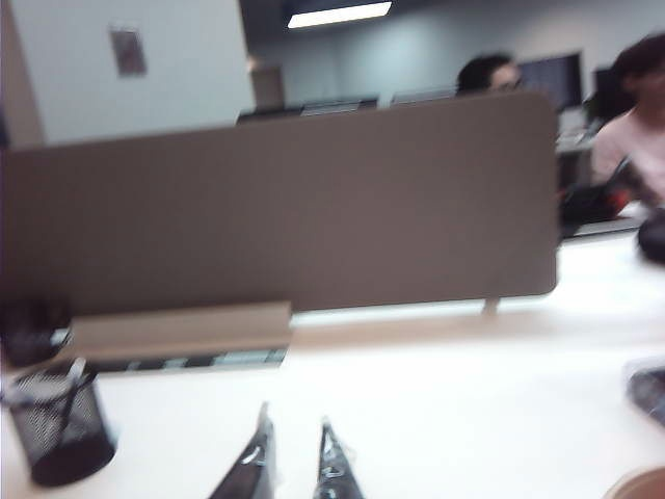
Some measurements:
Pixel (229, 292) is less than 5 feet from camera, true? Yes
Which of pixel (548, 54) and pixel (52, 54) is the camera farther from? Pixel (548, 54)
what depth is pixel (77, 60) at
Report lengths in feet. About 6.7 feet
